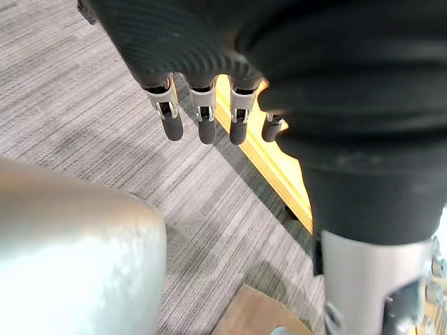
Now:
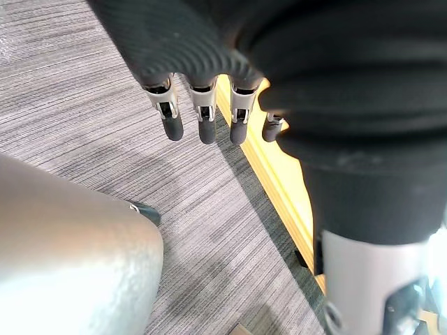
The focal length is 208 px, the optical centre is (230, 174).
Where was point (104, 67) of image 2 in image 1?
[39, 48]
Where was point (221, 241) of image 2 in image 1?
[212, 213]
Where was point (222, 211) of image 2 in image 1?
[207, 184]
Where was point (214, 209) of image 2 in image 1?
[198, 182]
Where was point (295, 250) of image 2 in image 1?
[285, 206]
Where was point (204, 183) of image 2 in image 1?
[183, 159]
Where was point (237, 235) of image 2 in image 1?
[226, 204]
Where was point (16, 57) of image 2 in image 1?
out of view
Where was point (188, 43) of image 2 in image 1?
on the gripper
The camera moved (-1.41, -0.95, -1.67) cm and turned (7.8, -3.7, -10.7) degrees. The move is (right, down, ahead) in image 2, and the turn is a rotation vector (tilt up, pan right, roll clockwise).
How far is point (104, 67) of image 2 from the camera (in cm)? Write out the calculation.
Same point in image 1: (39, 48)
Lens distortion: small
Corrected for the turn = (39, 48) rotated by (-7.8, 3.7, 10.7) degrees = (96, 62)
Shift in x = 96 - 104 = -8 px, too small to triangulate
Depth ≈ 53.1 cm
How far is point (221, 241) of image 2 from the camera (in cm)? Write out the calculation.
Same point in image 1: (212, 213)
Lens distortion: small
Corrected for the turn = (212, 213) rotated by (-7.8, 3.7, 10.7) degrees = (215, 240)
Shift in x = 215 - 221 = -6 px, too small to triangulate
Depth ≈ 59.0 cm
